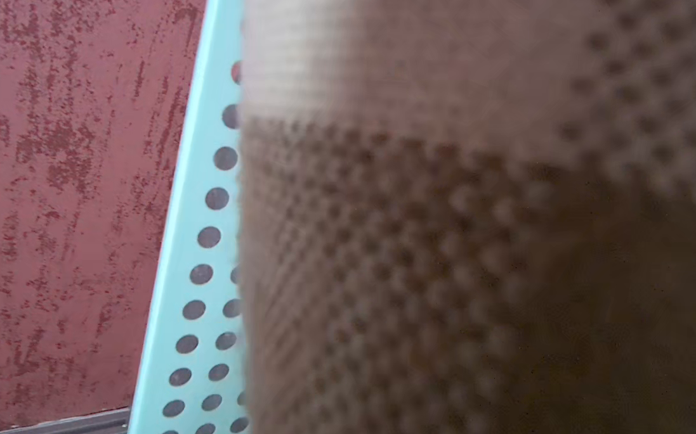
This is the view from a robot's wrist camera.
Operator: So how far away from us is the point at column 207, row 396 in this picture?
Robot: 0.195 m
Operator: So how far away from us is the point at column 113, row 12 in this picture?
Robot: 0.324 m
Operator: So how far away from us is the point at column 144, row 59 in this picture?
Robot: 0.353 m
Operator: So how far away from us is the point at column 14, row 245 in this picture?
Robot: 0.416 m
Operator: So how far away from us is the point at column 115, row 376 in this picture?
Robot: 0.597 m
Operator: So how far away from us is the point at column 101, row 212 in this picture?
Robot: 0.428 m
